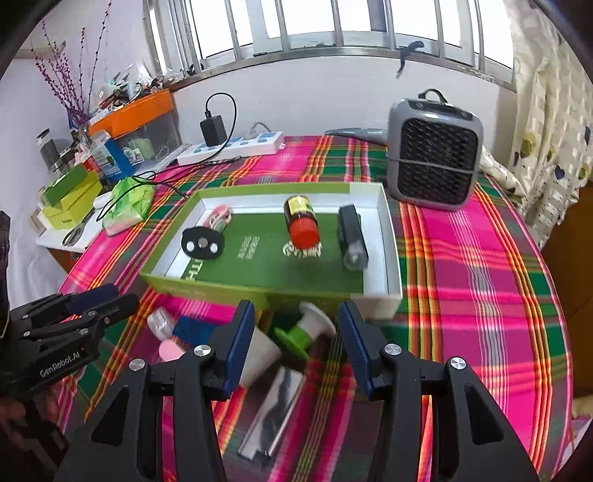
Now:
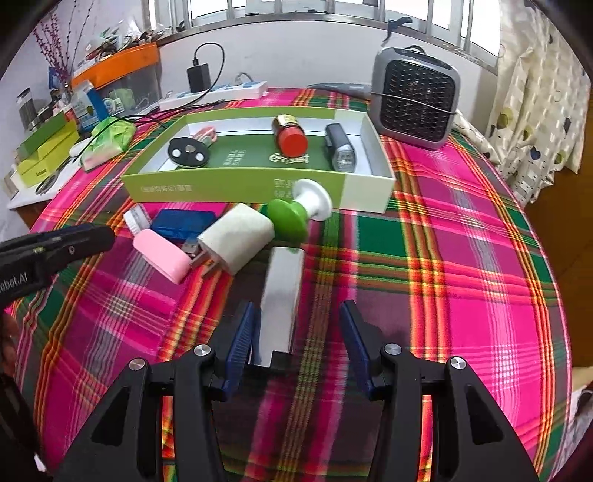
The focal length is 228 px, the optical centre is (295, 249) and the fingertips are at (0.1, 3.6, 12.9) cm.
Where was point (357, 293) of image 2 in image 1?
[352, 407]
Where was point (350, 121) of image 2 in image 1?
[366, 194]
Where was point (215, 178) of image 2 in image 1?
[227, 293]
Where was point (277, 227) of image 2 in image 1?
[283, 350]
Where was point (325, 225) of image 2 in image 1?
[330, 342]
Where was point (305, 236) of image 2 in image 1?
[309, 359]
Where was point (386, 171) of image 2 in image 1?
[397, 278]
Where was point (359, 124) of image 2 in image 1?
[375, 199]
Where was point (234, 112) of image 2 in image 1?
[248, 188]
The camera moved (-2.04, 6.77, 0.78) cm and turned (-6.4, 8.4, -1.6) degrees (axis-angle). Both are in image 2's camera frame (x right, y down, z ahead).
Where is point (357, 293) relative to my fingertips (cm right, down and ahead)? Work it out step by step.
In image 1: (352, 407)
Lens distortion: too large to triangulate
Estimated depth ≈ 13.3 cm
Right of the camera ≈ 3.7 cm
Down from the camera ≈ 2.7 cm
Offset = (right, down, depth) - fingertips = (3.7, 2.7, 13.3) - (0.1, 3.6, 12.9) = (3.6, -0.9, 0.4) cm
If I closed now, would that point be between the fingertips? maybe
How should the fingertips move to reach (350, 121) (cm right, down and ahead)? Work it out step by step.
In image 1: (366, 194)
Lens distortion: too large to triangulate
Estimated depth ≈ 24.3 cm
Right of the camera ≈ 6.7 cm
Down from the camera ≈ -15.7 cm
Offset = (right, down, depth) - fingertips = (6.7, -15.7, 24.3) - (0.1, 3.6, 12.9) = (6.6, -19.3, 11.4) cm
If I closed now, would that point be between the fingertips? no
